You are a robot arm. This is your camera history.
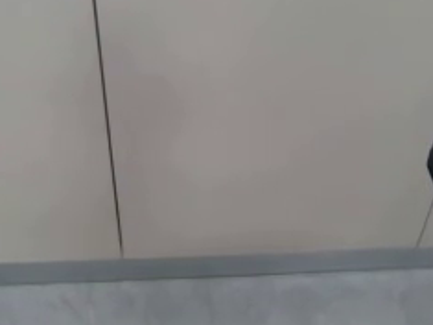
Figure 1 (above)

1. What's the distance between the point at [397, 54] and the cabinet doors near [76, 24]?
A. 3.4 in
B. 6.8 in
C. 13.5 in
C
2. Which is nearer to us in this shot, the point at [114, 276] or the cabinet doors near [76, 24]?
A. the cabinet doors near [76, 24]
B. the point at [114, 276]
A
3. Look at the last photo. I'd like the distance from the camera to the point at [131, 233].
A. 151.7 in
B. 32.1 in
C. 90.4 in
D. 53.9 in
B
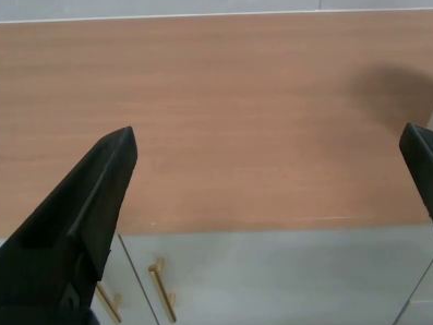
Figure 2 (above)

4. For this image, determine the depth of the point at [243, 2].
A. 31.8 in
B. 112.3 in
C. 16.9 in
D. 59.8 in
A
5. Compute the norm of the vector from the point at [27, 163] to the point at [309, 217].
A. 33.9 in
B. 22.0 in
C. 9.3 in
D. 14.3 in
D
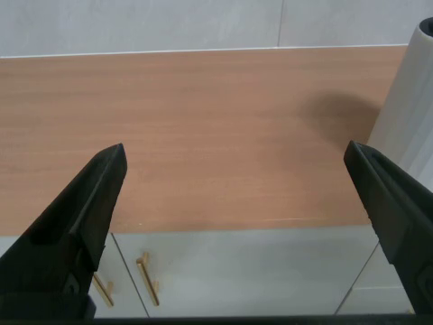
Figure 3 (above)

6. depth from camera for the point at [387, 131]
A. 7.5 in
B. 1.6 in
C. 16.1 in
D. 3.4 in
C
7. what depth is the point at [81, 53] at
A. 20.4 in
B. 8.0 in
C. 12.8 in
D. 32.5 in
D
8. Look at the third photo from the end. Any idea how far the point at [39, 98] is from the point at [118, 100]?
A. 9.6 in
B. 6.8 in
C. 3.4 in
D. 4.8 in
C
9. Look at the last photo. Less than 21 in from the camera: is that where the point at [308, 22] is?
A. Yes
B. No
B
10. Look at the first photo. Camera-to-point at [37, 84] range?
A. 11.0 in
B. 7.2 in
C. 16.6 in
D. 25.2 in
D
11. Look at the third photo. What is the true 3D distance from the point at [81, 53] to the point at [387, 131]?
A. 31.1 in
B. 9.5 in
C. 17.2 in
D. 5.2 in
A
